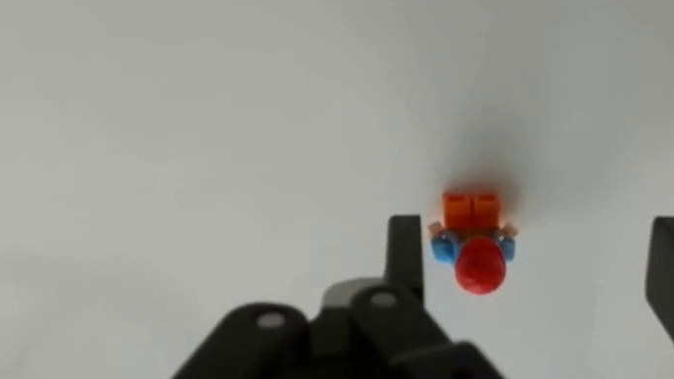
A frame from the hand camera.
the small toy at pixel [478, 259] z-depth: 6.7 inches.
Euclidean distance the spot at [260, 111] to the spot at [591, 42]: 3.5 inches.
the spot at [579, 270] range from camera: 8.0 inches.
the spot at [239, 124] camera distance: 7.8 inches.
